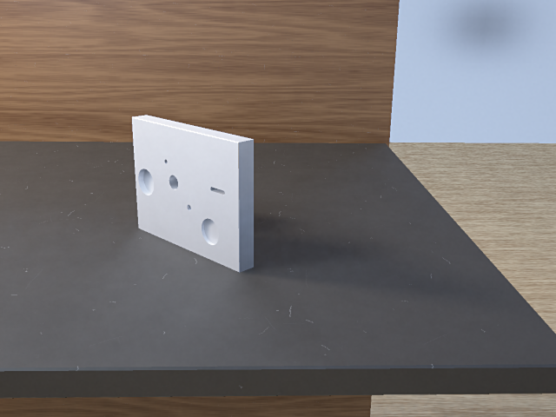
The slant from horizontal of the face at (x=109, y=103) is 90°.
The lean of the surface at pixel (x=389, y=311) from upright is 90°.
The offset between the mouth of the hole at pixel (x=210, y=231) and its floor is 4 millimetres.
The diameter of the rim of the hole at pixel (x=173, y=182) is 18 millimetres.
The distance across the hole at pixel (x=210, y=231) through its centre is 32 millimetres.
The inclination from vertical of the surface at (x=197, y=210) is 0°.
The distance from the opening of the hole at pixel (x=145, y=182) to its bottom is 8 millimetres.
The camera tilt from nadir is 72°.
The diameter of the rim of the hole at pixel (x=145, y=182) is 35 millimetres.
